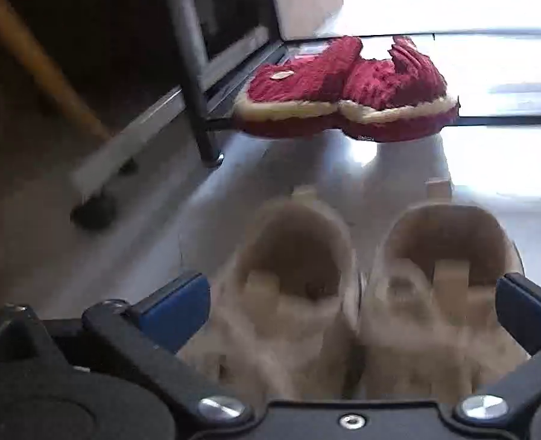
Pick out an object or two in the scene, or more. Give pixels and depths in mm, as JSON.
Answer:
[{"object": "shoe rack", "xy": [472, 121], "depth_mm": 410}]

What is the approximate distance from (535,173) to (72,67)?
2.536ft

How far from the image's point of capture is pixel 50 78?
0.49 metres

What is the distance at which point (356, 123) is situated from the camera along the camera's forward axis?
386 millimetres

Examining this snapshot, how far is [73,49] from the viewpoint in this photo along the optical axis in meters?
0.72

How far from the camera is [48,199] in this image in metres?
0.60

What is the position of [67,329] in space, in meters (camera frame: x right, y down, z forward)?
(-0.043, 0.023, 0.086)

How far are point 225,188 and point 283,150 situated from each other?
91 mm

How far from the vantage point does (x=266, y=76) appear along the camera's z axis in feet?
1.69

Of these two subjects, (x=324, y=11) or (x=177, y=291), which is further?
(x=324, y=11)

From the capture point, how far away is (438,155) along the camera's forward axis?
459mm

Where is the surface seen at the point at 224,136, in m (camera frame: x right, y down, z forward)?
(-0.064, -0.112, 0.608)

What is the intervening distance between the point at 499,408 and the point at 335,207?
1.267 feet

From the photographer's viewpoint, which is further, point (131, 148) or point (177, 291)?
point (131, 148)

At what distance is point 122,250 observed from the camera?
18.39 inches

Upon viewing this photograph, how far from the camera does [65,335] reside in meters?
0.08

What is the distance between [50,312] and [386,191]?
363 mm
